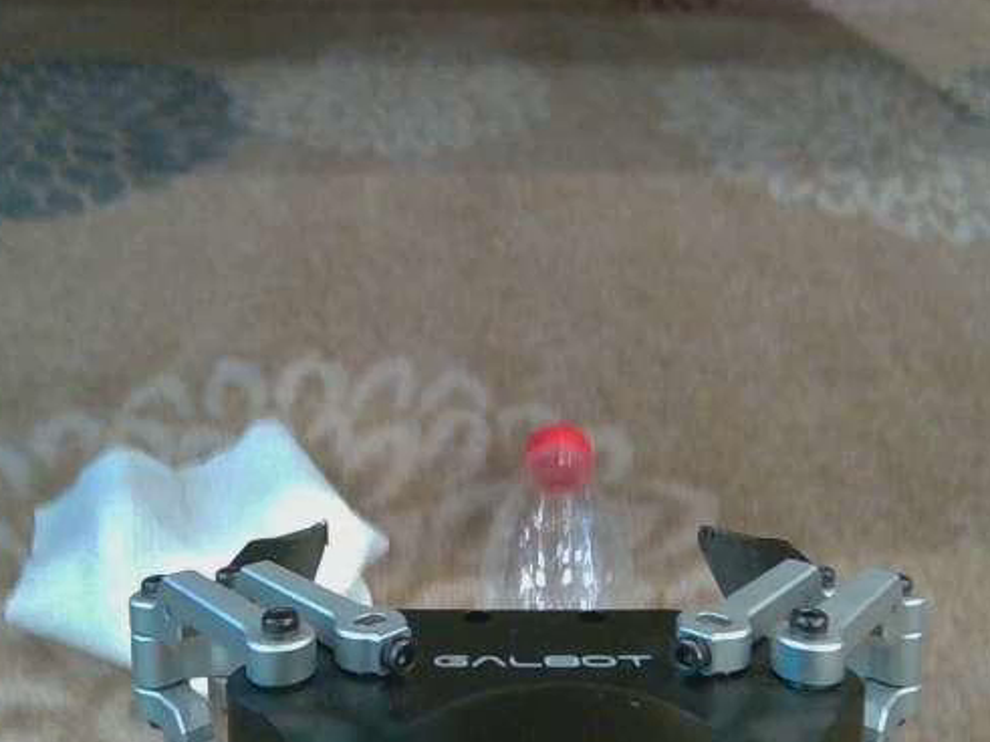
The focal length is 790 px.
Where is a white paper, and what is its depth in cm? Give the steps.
Pixel: (174, 521)
Opposite edges: (15, 586), (337, 495)
Apparent span = sqrt((337 - 15)^2 + (586 - 495)^2) = 335 px
True span ≈ 14.2 cm
Depth = focal length * true span / apparent span = 790 * 14.2 / 335 = 33.5 cm
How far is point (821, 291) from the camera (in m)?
0.554
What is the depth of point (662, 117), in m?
0.791
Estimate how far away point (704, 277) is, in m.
0.563
